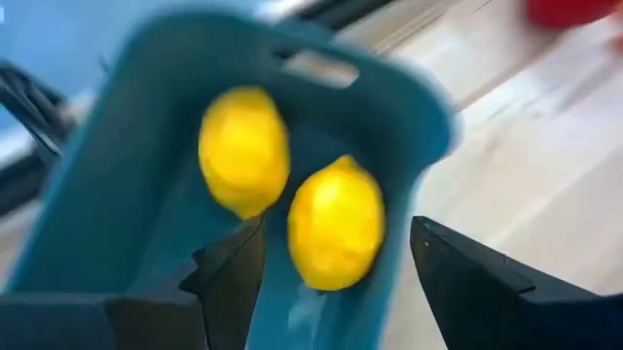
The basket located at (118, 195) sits 5.9 in from the camera.
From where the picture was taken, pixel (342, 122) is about 7.3 in away.
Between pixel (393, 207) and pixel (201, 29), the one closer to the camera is pixel (201, 29).
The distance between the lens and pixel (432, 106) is 5.4 in.
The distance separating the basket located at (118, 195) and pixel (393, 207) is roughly 5.4 in.
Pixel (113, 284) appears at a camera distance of 6.5 in.
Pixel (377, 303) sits 6.1 in from the camera.
